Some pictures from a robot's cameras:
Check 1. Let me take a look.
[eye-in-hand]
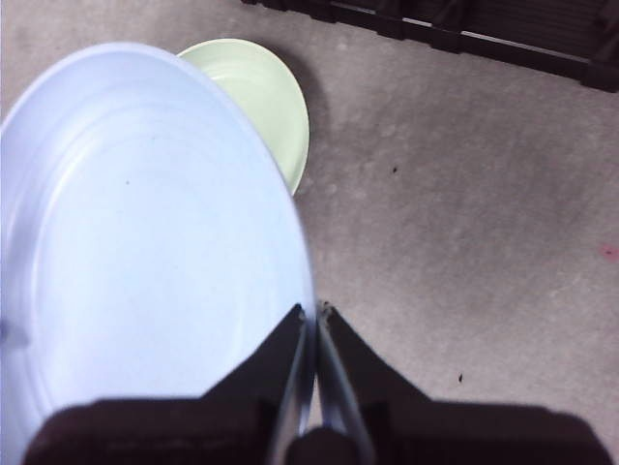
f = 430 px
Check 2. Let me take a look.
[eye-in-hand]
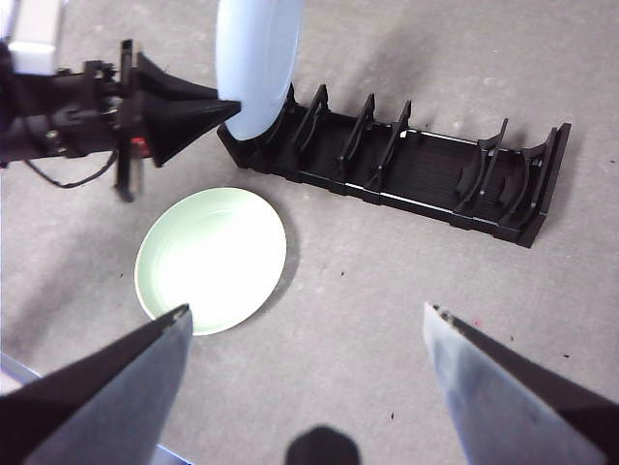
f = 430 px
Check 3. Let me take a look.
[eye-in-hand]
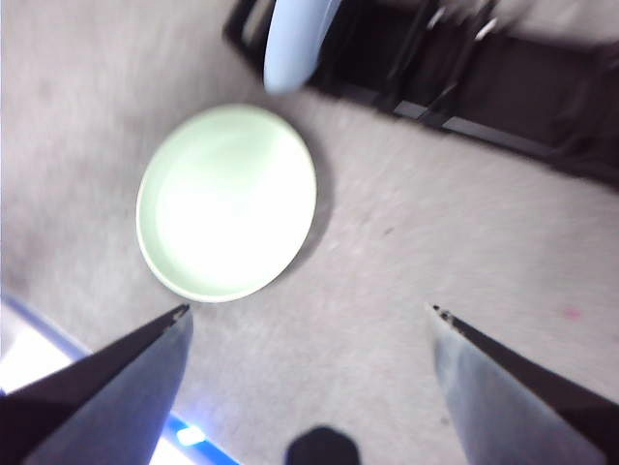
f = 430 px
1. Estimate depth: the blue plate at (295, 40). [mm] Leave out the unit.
308
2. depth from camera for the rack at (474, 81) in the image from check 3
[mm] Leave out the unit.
397
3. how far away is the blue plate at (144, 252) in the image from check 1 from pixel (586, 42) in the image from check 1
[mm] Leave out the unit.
323
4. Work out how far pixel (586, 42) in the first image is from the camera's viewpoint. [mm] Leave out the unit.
307
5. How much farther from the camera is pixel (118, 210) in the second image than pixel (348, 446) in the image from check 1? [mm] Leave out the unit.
569
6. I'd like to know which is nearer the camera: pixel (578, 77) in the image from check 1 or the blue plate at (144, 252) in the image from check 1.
blue plate at (144, 252) in the image from check 1
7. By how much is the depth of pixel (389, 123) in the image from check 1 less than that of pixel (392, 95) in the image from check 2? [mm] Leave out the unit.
267
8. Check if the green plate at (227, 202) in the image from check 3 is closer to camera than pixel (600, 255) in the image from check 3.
no
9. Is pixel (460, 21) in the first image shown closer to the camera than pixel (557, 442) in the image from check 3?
no
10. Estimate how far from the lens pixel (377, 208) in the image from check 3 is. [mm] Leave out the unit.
409
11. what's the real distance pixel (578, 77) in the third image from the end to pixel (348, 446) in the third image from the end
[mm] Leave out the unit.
334
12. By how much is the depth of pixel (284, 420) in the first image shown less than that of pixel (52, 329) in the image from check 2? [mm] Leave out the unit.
488
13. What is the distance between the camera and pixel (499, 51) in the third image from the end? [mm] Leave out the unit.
328
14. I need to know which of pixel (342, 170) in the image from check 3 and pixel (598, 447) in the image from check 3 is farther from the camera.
pixel (342, 170) in the image from check 3
